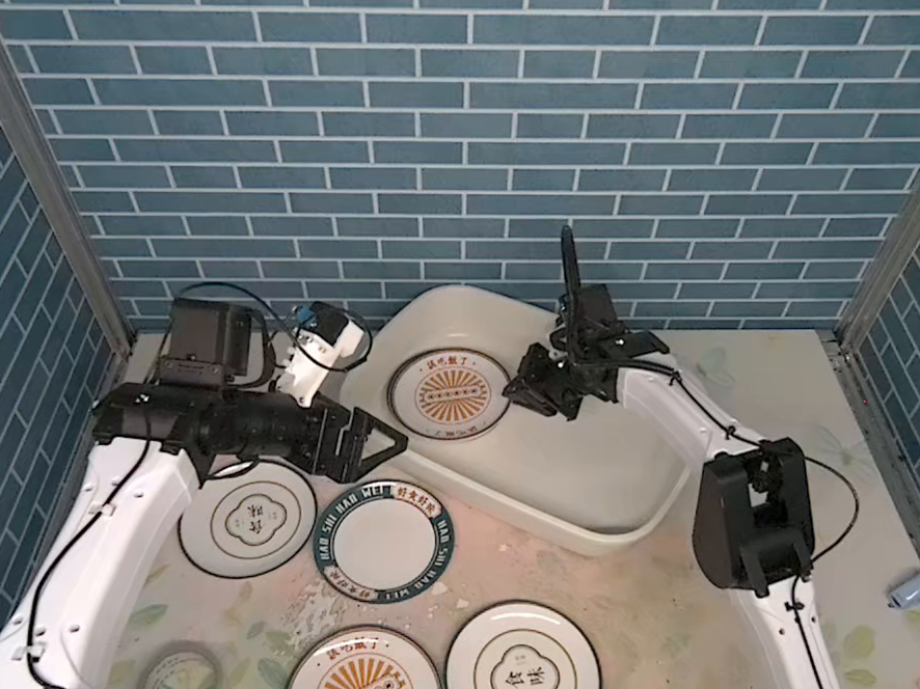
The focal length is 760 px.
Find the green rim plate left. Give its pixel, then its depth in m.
(379, 541), 0.995 m
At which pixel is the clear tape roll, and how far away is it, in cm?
(182, 688), 87.7 cm
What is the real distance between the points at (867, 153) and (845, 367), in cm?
36.6
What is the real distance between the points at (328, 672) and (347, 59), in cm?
72.6
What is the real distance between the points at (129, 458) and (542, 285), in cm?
79.2
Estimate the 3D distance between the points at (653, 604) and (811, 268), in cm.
59.7
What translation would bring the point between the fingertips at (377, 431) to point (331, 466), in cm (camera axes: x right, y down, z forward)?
-3.2, 2.8, -8.5
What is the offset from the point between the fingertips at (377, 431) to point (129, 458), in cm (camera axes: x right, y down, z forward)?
-14.2, 0.9, -24.9
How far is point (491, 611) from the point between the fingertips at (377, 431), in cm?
29.2
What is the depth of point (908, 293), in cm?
113.4
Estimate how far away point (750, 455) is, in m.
0.698
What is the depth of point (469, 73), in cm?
93.6
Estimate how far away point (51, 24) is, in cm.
88.8
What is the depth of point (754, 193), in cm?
107.2
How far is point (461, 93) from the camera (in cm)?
95.7
